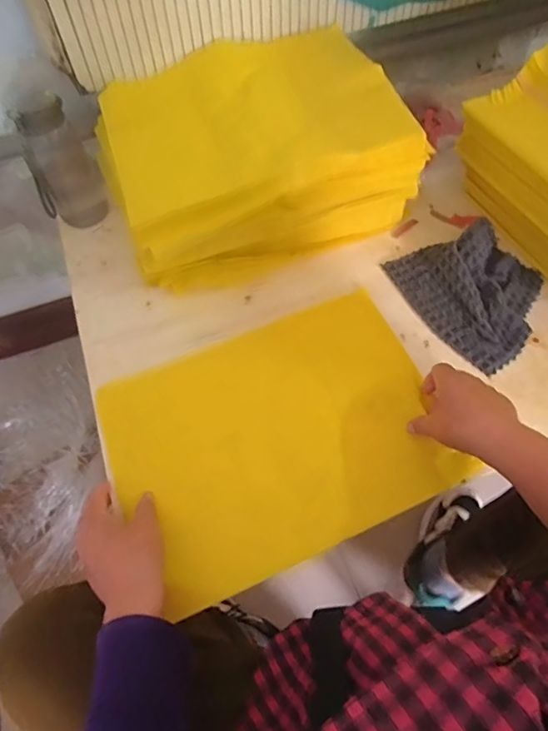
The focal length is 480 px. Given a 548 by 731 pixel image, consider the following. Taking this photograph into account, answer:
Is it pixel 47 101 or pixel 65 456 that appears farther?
pixel 65 456

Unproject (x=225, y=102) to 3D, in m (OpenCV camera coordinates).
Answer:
(-0.063, -0.337, 0.610)

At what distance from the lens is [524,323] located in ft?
1.852

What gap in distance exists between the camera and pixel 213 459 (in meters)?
0.508

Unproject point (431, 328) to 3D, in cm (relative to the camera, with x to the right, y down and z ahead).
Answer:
(19.2, -4.5, 57.8)

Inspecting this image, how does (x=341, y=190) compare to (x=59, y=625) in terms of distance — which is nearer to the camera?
(x=59, y=625)

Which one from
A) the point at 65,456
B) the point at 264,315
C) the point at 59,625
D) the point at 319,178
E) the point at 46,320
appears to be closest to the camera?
the point at 59,625

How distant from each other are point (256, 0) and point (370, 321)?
0.471 m

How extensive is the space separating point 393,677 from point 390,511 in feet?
0.803

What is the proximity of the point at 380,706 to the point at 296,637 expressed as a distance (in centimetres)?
22.6

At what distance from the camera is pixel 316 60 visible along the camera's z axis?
64.0 centimetres

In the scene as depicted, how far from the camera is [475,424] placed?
0.418 metres

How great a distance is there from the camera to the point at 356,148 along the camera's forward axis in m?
0.555

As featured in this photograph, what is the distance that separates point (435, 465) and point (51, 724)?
0.426 meters

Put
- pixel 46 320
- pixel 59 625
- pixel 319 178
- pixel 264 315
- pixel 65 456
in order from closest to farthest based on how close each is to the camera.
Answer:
pixel 59 625
pixel 319 178
pixel 264 315
pixel 65 456
pixel 46 320

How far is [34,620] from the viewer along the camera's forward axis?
17.65 inches

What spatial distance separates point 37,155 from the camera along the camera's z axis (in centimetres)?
61.0

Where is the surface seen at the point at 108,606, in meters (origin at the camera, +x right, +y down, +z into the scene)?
(-0.137, 0.200, 0.394)

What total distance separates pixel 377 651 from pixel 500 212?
1.816 ft

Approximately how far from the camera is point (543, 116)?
0.541 meters

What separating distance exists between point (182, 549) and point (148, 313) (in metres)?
0.303

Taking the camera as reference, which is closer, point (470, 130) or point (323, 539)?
point (323, 539)

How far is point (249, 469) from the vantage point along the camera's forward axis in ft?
1.660
